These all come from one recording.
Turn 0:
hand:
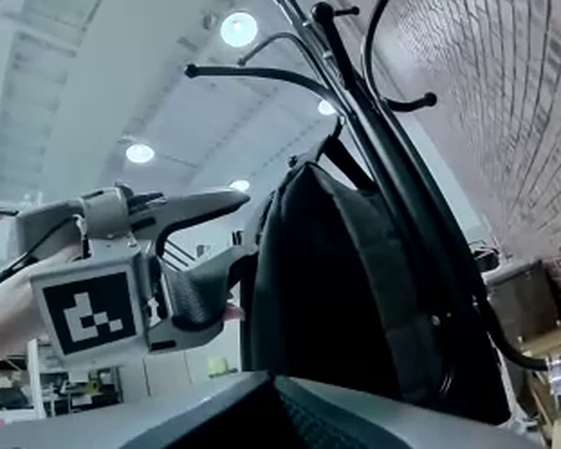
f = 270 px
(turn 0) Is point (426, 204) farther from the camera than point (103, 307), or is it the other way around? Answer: Point (426, 204)
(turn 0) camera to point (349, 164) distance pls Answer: 0.320 meters
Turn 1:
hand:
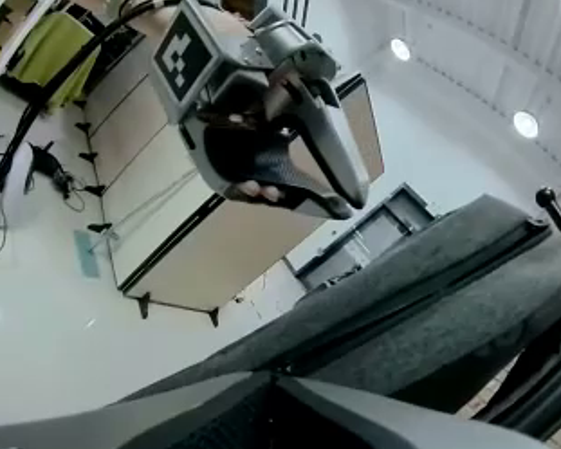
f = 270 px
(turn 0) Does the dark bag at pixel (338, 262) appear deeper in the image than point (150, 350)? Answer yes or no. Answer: Yes
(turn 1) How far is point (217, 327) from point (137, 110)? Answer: 1.771 meters
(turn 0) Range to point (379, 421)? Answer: 0.065 meters
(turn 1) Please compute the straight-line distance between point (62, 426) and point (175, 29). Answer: 0.200 meters
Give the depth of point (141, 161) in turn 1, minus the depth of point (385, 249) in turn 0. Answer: 1.414 meters
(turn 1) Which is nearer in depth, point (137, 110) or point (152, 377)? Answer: Point (152, 377)
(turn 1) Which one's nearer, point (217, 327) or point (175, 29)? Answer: Point (175, 29)
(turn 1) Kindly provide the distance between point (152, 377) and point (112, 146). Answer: 1.664 meters
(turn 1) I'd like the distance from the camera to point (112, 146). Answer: 1.858 meters
